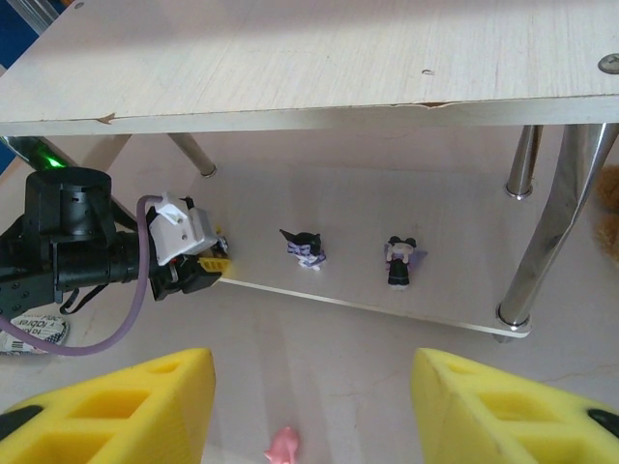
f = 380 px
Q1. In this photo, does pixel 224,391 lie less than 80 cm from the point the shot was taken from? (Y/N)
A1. Y

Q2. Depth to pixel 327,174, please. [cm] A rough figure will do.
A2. It's 56 cm away.

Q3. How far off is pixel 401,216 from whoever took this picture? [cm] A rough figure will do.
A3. About 49 cm.

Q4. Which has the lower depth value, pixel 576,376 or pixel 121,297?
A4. That would be pixel 576,376.

